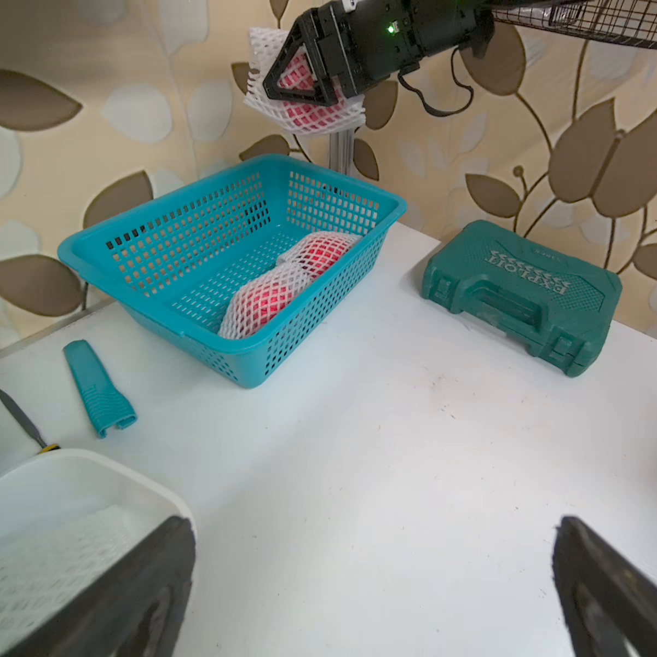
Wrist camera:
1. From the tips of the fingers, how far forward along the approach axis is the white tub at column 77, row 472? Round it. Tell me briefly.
Still 13 centimeters.
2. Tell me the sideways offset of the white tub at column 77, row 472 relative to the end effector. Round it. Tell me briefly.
Roughly 22 centimeters left.
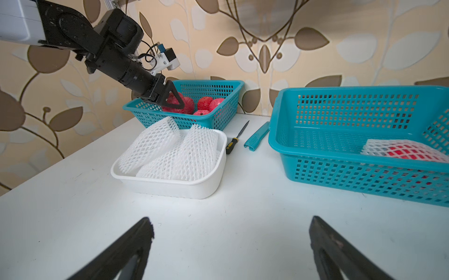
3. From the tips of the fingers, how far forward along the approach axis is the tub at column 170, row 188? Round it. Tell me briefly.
Still 17 centimeters.
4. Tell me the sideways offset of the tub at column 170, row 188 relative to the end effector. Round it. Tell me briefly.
Roughly 12 centimeters left.
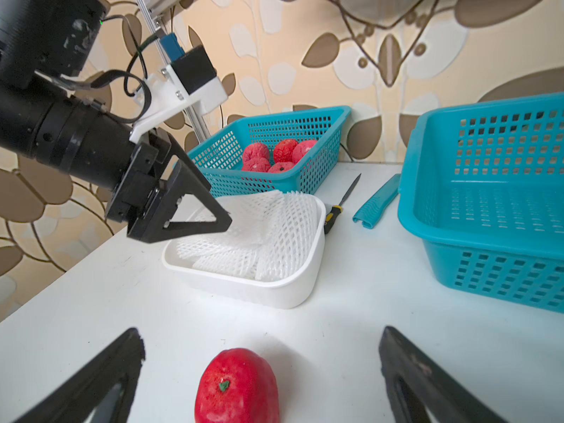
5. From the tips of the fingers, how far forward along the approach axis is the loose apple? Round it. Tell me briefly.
Still 5 centimeters.
